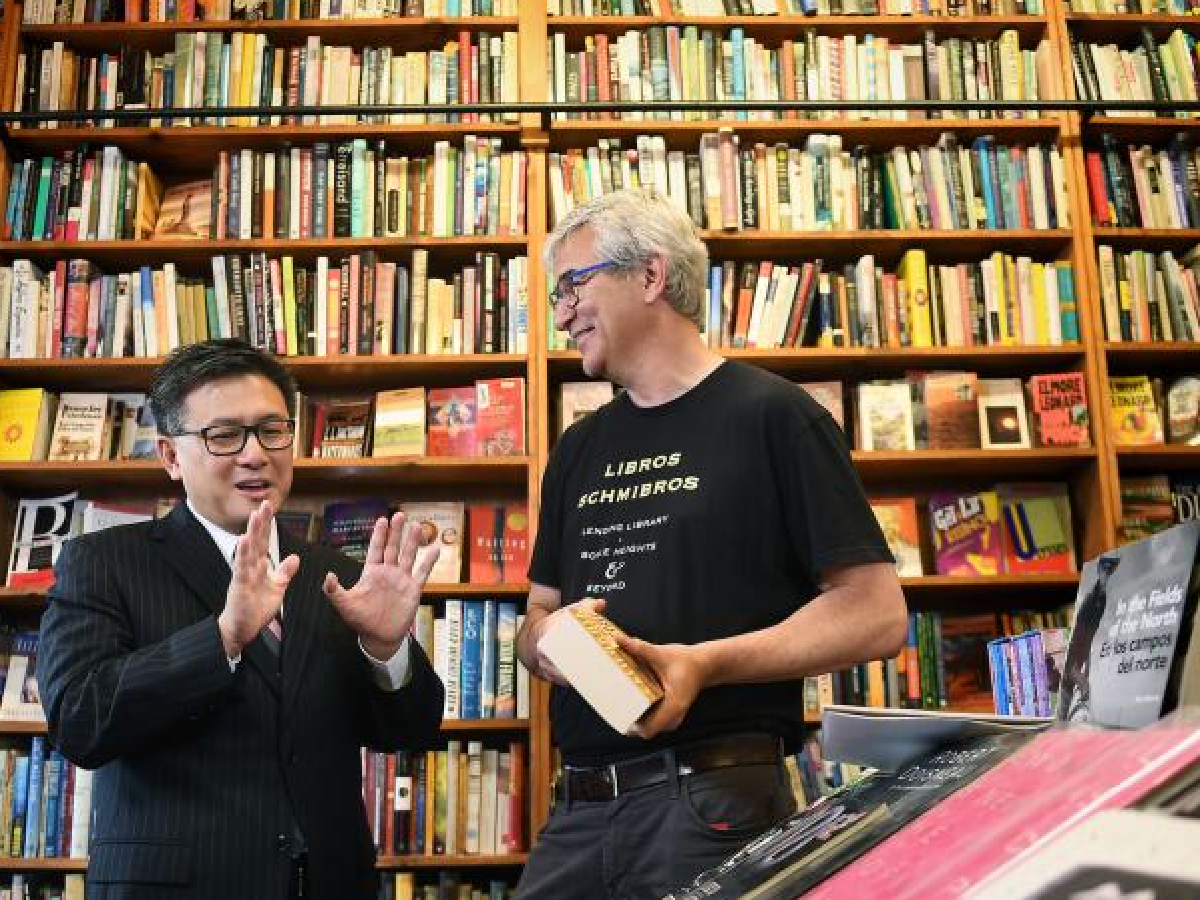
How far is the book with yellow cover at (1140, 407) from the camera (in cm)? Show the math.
Edge pixels: (1136, 376), (1136, 446)
True size ≈ 18.6 cm
Apparent size = 446 - 376 = 70 px
Focal length ≈ 1120 px
Depth = focal length * true size / apparent size = 1120 * 18.6 / 70 = 297.6 cm
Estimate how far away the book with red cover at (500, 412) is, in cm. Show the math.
Edge pixels: (500, 378), (502, 456)
True size ≈ 20.8 cm
Apparent size = sqrt((502 - 500)^2 + (456 - 378)^2) = 78 px
Depth = focal length * true size / apparent size = 1120 * 20.8 / 78 = 298.7 cm
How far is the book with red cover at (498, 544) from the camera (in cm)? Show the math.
Edge pixels: (497, 503), (497, 585)
True size ≈ 22.1 cm
Apparent size = 585 - 503 = 82 px
Depth = focal length * true size / apparent size = 1120 * 22.1 / 82 = 301.9 cm
